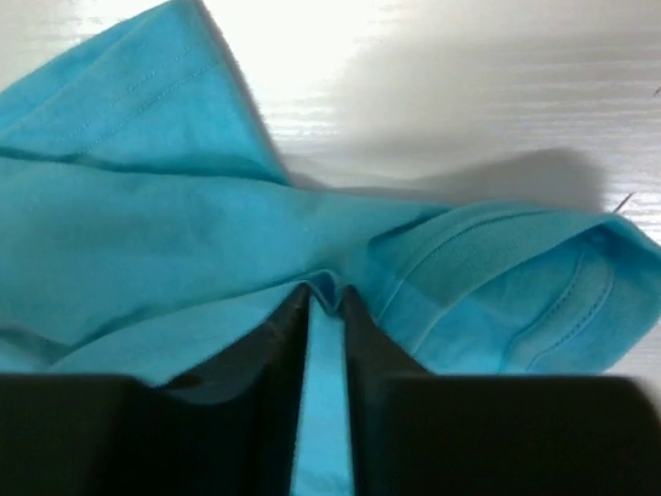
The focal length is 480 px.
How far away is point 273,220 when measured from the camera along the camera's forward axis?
158mm

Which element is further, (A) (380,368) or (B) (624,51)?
(B) (624,51)

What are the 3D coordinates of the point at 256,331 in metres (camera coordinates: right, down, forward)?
(-0.016, 0.018, 0.105)

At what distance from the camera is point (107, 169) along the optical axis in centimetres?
16.2

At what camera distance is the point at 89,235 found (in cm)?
16.9

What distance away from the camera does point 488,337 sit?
0.534 ft

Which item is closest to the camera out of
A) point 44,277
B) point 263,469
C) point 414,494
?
point 414,494

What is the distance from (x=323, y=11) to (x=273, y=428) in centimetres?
10.9

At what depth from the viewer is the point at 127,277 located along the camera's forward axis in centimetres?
17.6

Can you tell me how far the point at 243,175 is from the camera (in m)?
0.158

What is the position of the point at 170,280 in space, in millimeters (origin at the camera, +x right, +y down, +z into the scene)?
(-58, 12, 175)

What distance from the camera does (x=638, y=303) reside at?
135 mm

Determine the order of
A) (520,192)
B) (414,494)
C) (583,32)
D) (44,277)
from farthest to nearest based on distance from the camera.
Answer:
(44,277) > (520,192) > (583,32) > (414,494)

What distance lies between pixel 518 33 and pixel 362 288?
0.092 m

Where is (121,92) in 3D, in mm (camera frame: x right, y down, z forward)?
(-65, -48, 148)

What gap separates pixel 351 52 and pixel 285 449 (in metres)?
0.106

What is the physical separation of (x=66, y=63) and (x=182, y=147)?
4.4cm

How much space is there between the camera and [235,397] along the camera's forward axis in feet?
0.209

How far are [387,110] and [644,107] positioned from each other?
73 mm

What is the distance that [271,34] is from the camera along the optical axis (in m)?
0.137

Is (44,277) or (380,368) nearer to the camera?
(380,368)
